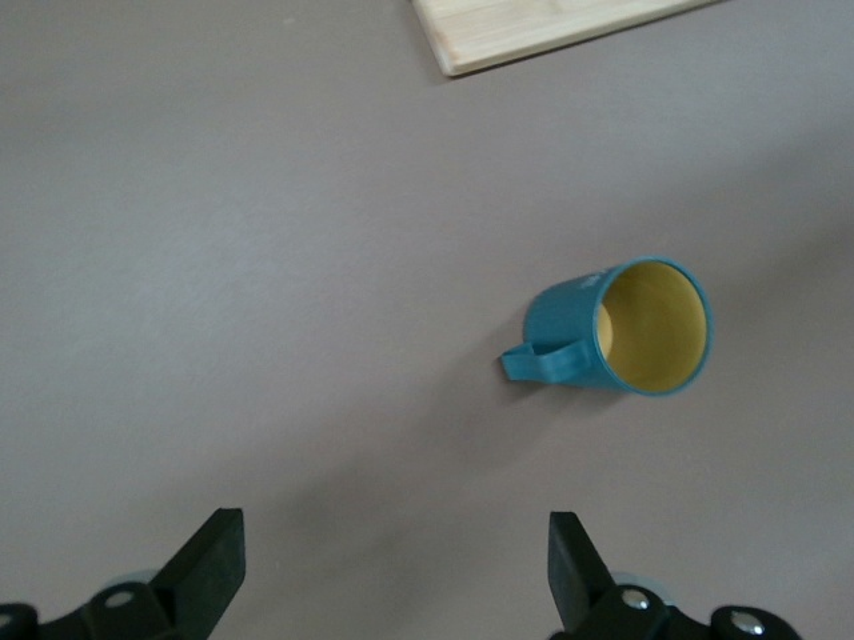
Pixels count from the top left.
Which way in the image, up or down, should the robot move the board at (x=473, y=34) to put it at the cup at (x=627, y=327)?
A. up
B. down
B.
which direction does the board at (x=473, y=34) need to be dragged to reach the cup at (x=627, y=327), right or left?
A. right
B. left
A.
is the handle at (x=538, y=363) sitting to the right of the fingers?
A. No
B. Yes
B.
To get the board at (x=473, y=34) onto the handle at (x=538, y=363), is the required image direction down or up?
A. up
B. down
B.
